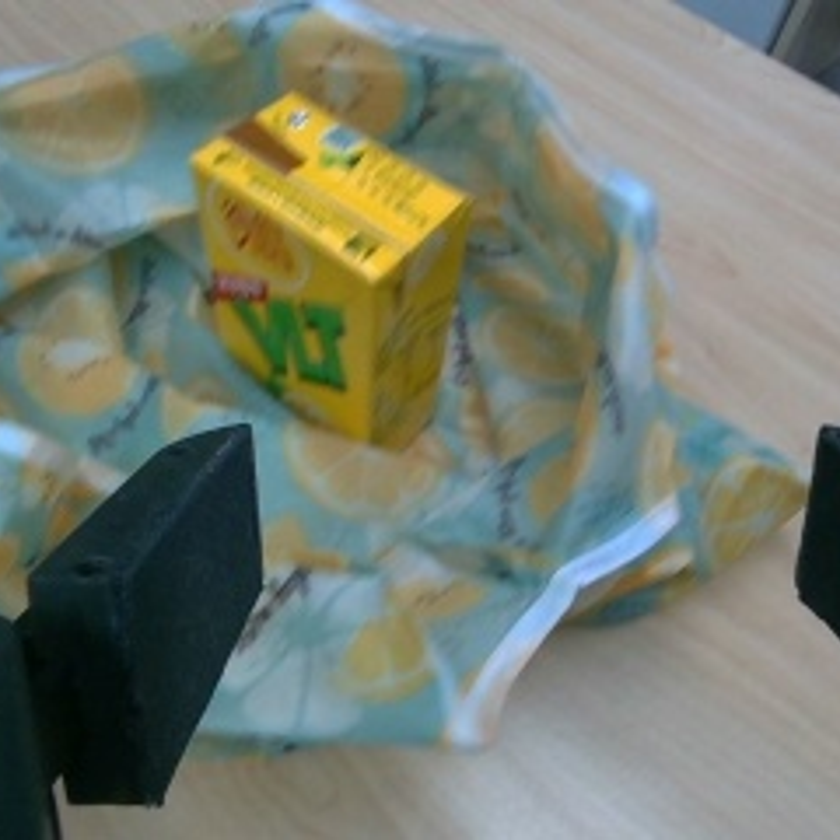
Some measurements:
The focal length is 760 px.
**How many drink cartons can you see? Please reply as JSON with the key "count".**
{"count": 1}

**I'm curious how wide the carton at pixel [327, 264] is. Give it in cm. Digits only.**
7.9

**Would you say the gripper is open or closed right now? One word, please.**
Open

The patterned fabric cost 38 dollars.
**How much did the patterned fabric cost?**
38 dollars

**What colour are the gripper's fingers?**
Black

